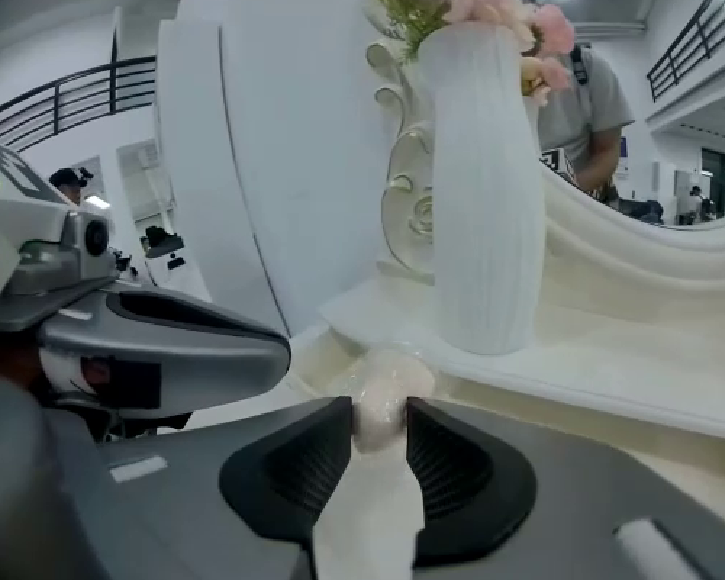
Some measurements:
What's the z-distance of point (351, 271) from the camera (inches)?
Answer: 18.6
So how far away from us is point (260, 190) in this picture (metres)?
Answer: 0.684
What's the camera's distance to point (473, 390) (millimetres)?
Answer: 227
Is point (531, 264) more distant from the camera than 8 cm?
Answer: Yes
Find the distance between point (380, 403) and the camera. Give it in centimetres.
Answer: 10.6
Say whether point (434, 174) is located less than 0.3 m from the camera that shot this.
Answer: Yes
